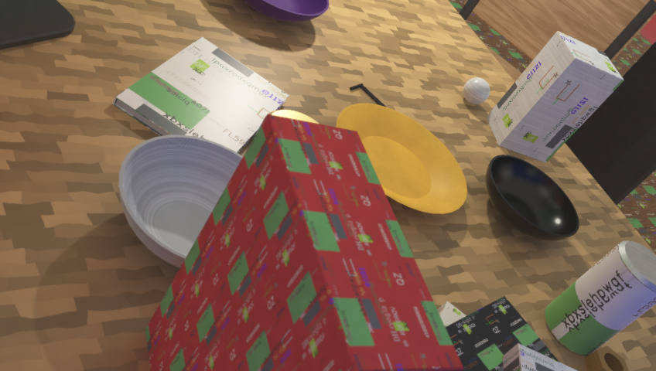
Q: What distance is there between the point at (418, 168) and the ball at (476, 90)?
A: Approx. 24.3 cm
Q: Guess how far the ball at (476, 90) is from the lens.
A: Approx. 101.0 cm
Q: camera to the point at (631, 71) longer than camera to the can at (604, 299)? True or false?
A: True
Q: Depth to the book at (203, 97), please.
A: Approx. 71.0 cm
